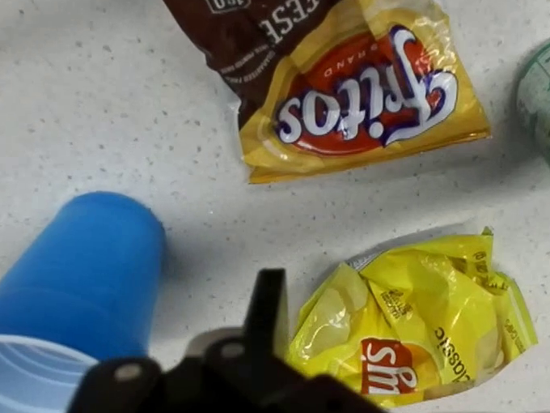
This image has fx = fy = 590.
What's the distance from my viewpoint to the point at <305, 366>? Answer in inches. ~13in.
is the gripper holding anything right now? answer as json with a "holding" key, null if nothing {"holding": null}
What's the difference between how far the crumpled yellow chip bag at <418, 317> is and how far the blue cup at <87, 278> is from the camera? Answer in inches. ~3in.
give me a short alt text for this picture a robot gripper over a speckled white surface with snack bags and a plastic cup lying on it.
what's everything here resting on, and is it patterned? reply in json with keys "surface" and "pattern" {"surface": "light countertop or tabletop", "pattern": "speckled"}
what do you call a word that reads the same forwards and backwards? it's called a palindrome.
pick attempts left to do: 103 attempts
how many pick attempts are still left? 103 attempts
